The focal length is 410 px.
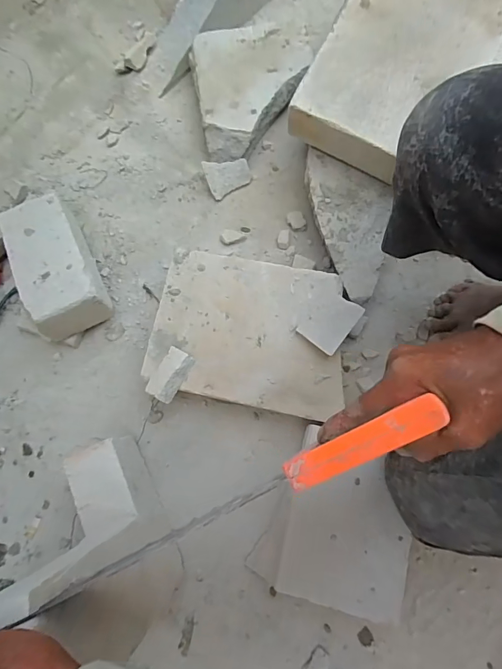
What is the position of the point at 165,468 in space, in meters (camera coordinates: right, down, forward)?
(-0.122, 0.191, 0.580)

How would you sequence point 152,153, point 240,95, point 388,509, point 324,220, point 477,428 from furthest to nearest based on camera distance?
1. point 152,153
2. point 240,95
3. point 324,220
4. point 388,509
5. point 477,428

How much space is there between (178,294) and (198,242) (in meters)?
0.150

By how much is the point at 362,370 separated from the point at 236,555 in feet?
1.024

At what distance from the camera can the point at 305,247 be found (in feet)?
2.194

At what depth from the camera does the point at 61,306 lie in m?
0.547

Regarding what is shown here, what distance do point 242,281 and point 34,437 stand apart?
0.389 meters

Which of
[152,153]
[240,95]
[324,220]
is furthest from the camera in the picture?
[152,153]

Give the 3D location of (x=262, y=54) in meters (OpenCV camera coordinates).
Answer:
(0.020, -0.473, 0.688)

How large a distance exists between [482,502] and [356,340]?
293 millimetres

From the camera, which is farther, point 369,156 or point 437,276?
point 437,276

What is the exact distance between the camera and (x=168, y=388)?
531 millimetres

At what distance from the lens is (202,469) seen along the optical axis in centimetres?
58.0

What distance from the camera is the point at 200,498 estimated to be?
1.843 feet

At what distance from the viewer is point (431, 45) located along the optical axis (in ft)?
1.676

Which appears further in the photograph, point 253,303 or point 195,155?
point 195,155

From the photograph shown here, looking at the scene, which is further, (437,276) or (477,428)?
(437,276)

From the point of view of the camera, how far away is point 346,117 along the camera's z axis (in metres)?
0.511

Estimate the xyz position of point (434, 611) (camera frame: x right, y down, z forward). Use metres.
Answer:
(0.238, 0.359, 0.530)

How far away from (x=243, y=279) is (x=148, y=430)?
26.2cm

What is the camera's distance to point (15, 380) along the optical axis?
0.631 m

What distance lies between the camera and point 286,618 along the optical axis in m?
0.536

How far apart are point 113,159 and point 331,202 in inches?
16.05
